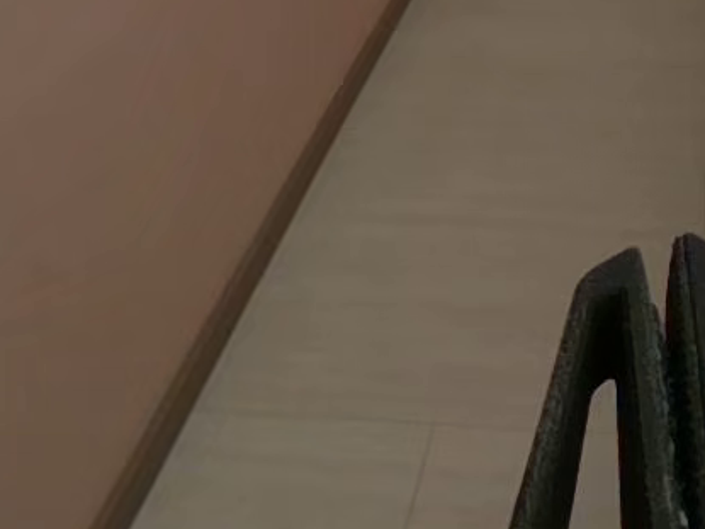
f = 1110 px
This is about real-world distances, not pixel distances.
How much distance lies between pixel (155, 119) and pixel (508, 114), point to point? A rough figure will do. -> Looks like 0.7 m.
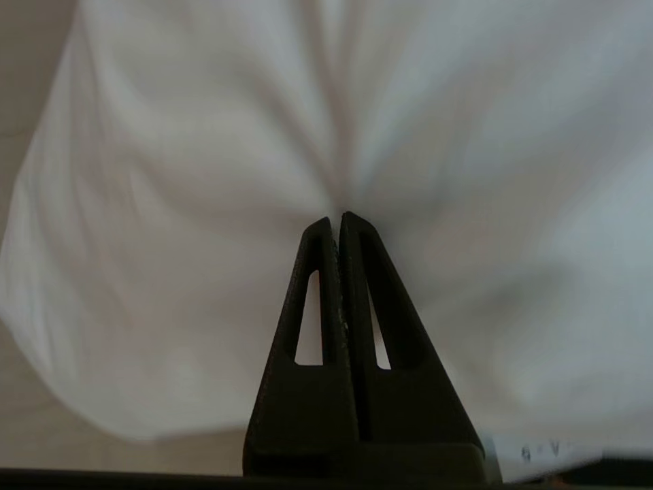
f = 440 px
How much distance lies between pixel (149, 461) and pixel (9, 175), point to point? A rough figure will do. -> Looks like 0.5 m.
